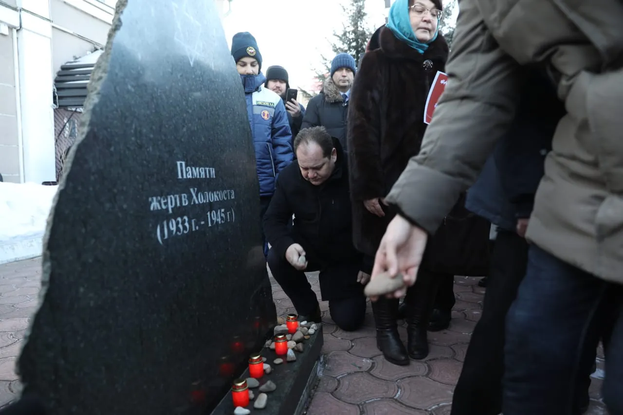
What is the length of the black leather boot at (420, 313) at its widest or tallest, whichever is longer? [metres]
Answer: I'd put the black leather boot at (420, 313) at 0.37 metres.
How far is the man holding smartphone at (286, 96) from where the picture was taken? [metres]
Answer: Its depth is about 4.35 metres.
will need to grip the black leather boot at (420, 313), how wide is it
[metres]
Answer: Roughly 0.10 metres.
